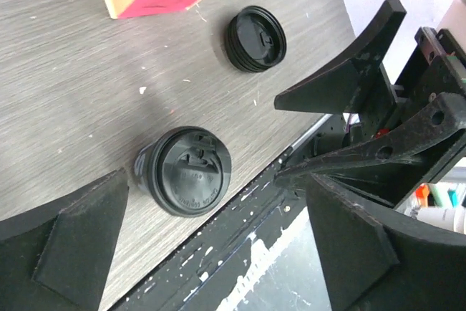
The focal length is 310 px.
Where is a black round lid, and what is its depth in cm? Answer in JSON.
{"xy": [195, 162], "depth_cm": 29.4}
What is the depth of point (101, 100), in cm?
34.5
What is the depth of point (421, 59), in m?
0.22
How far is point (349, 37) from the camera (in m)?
0.66
